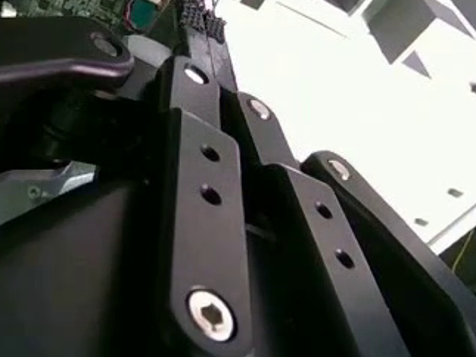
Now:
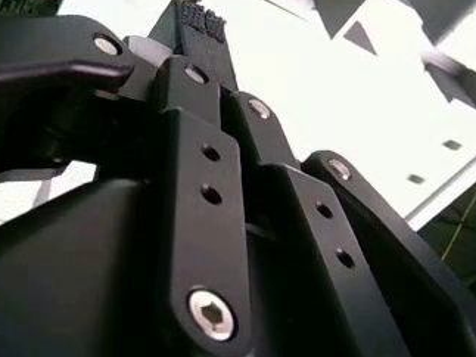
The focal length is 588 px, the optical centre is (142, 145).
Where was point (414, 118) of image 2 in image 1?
[458, 136]
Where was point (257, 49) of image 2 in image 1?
[311, 71]
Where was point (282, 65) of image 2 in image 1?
[334, 86]
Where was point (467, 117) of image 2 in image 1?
out of view
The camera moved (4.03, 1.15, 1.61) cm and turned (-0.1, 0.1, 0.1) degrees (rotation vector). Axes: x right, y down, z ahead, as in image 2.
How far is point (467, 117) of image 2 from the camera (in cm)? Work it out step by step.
Match in image 1: out of view, so can't triangulate
Depth by eye: about 42.1 cm
